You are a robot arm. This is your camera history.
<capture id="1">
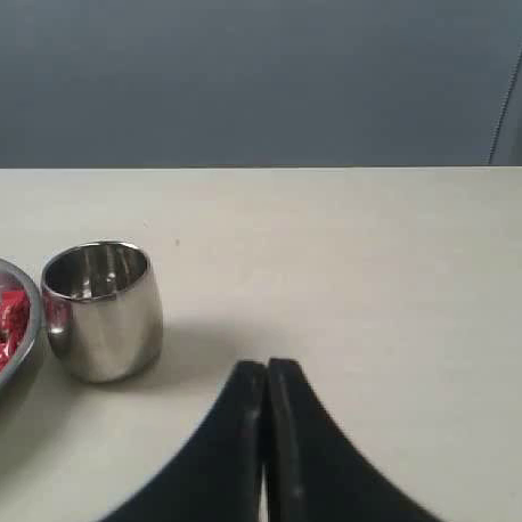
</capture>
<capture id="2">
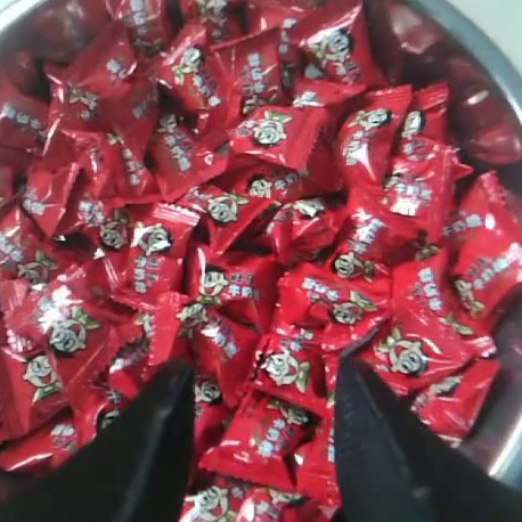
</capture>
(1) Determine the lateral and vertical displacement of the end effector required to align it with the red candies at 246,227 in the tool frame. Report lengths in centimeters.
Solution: 0.6 centimetres left and 0.8 centimetres up, then it's aligned.
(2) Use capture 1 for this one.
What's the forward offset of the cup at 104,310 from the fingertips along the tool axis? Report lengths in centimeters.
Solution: 20.0 centimetres forward.
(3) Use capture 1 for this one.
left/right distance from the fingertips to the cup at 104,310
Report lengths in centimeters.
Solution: Should be 9.5 centimetres left.
